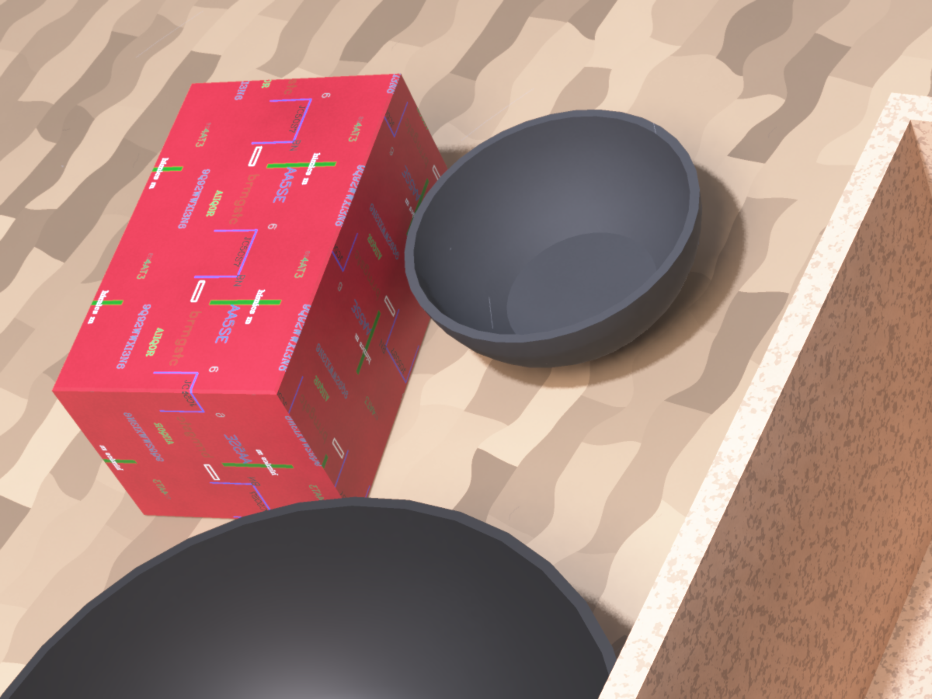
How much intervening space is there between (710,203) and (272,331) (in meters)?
0.157

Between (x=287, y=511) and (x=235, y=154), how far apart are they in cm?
14.5

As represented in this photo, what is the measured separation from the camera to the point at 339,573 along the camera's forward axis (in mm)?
654

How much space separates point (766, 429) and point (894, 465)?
0.085 meters

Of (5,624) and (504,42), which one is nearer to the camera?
(5,624)

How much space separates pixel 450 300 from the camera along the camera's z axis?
0.738 metres

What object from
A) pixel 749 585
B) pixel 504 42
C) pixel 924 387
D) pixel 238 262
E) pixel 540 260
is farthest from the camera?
pixel 504 42

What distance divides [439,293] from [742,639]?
222 mm

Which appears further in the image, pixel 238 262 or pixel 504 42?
pixel 504 42

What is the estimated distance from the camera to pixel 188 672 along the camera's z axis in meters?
0.662

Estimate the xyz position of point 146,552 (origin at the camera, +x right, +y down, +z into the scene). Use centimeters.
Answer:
(-10.1, 6.4, 74.0)

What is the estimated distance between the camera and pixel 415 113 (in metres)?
0.752

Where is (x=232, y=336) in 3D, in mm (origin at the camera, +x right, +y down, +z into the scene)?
(-69, -4, 691)

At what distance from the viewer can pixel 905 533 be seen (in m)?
0.625

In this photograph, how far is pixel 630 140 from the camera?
742 millimetres

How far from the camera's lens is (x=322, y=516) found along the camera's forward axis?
0.646m

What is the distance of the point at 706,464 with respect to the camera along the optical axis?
689mm

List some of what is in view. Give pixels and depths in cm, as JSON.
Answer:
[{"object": "bowl", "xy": [557, 238], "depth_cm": 76.1}]
